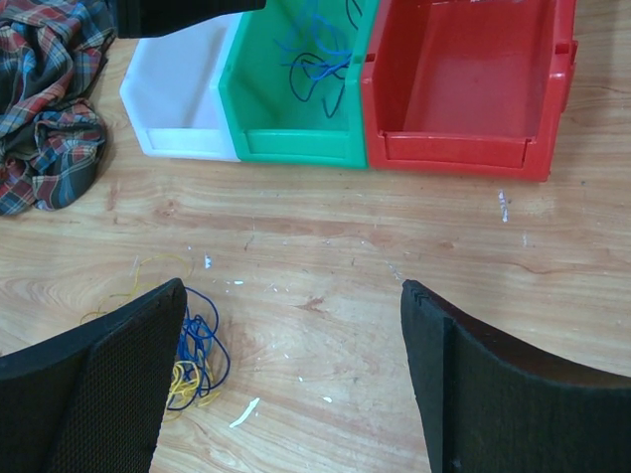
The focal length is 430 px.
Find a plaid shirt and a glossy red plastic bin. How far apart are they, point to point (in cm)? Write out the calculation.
Plaid shirt: at (0, 154), depth ≈ 49.6 cm
Glossy red plastic bin: at (468, 70), depth ≈ 33.6 cm
Difference in the image plane ≈ 49.0 cm
Depth difference = 49.6 - 33.6 = 16.0 cm
Distance = √(difference in the image plane² + depth difference²) = √(49.0² + 16.0²) = 51.5 cm
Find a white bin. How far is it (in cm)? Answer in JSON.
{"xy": [170, 84], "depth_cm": 43.3}
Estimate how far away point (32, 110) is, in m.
0.495
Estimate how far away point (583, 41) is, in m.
0.307
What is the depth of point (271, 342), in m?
0.343
